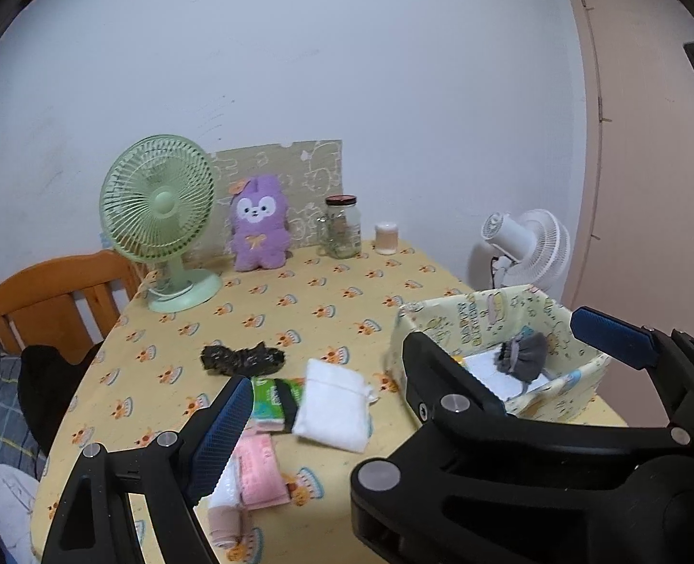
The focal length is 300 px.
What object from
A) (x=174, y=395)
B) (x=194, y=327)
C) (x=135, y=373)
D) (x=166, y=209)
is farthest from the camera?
(x=194, y=327)

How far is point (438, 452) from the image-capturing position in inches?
2.12

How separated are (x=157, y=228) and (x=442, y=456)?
0.50 metres

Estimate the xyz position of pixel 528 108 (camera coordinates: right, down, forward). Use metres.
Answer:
(0.637, -0.631, 0.770)

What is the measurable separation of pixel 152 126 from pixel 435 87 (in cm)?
76.5

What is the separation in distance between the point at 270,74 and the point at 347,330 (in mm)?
630

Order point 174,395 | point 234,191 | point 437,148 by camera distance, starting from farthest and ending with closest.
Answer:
point 437,148, point 234,191, point 174,395

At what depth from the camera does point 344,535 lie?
6.69 inches

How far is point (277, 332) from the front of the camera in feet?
1.43

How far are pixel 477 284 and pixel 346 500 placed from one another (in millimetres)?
960

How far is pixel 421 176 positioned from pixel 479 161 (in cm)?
22.2

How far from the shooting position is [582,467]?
0.04 meters

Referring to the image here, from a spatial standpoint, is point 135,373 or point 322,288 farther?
point 322,288

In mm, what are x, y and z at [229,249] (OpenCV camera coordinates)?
(-310, -87, 734)

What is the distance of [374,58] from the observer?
0.62 m

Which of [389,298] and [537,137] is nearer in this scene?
[389,298]

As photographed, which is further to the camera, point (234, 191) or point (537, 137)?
point (537, 137)

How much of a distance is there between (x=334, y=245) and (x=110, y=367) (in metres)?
0.54

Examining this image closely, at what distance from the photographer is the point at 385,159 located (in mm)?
750

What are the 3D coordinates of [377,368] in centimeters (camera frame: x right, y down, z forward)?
(3.8, 10.8, 35.6)

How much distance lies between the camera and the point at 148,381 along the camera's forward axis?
0.33 metres

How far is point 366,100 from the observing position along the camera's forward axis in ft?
2.19

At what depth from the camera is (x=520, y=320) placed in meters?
0.34
